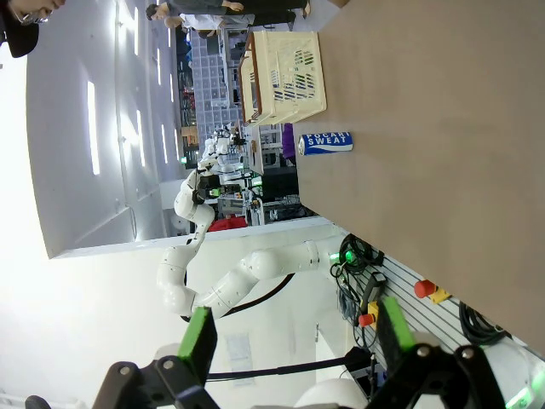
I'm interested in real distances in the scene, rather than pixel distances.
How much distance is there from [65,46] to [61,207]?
64.58 inches

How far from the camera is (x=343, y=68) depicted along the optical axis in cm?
71.7

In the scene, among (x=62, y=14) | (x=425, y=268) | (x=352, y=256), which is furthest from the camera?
(x=62, y=14)

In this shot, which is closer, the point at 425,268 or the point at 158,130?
the point at 425,268

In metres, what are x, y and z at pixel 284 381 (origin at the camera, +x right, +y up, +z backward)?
(0.093, -1.351, -2.182)

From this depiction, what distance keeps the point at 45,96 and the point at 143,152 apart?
263.5cm

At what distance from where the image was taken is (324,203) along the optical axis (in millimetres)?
1019

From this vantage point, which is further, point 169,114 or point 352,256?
point 169,114

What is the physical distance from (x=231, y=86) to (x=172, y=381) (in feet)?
23.665

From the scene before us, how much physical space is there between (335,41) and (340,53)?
0.044m

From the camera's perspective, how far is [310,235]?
2.207 m

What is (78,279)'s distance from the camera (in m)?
1.875

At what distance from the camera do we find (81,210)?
2.575 m

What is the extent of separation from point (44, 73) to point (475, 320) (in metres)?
3.148

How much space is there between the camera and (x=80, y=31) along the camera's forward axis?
2526 millimetres

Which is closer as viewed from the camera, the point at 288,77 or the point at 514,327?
the point at 514,327

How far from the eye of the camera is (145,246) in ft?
6.545

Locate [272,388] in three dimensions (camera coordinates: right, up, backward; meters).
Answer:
(-0.002, -1.417, -2.180)

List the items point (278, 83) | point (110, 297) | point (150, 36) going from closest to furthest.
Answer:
point (278, 83) < point (110, 297) < point (150, 36)

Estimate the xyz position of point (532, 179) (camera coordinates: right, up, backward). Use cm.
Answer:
(31.0, 3.7, -27.2)

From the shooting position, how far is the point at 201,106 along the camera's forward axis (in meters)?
6.557

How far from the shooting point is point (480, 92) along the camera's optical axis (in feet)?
1.079

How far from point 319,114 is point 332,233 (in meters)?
1.411
